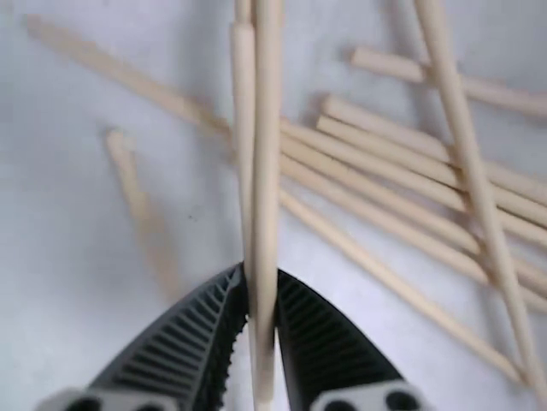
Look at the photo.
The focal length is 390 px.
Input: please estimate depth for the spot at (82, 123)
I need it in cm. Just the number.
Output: 10.8
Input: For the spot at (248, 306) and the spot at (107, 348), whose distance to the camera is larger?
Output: spot at (107, 348)
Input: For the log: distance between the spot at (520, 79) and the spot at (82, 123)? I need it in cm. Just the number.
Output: 11.9
